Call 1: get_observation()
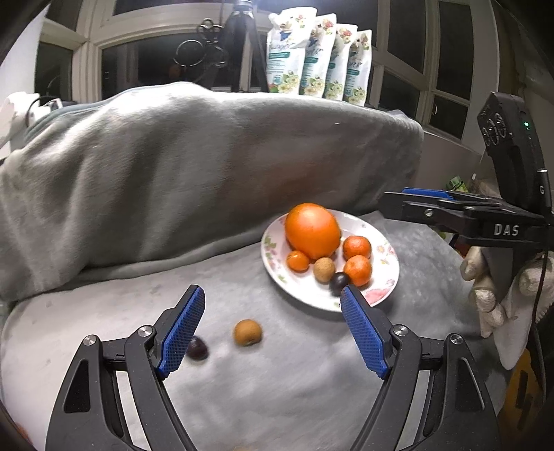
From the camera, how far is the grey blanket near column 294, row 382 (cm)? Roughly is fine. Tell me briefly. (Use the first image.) Maybe 16 cm.
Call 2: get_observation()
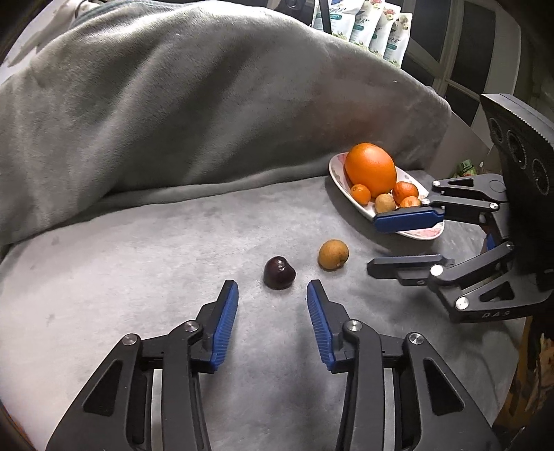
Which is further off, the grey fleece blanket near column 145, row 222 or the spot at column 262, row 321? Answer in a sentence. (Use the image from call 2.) The grey fleece blanket near column 145, row 222 lies farther out.
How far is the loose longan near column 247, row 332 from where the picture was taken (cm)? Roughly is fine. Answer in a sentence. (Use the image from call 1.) It's 18 cm away.
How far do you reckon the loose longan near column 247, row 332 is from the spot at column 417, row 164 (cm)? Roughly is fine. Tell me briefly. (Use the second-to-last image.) 47 cm or so.
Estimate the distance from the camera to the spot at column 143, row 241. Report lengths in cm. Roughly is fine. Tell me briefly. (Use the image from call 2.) Depth: 16 cm.
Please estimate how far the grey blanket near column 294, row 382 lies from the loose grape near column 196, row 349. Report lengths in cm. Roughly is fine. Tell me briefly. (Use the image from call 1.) Somewhere around 9 cm.
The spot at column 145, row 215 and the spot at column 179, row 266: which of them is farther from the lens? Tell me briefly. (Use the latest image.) Looks like the spot at column 145, row 215.
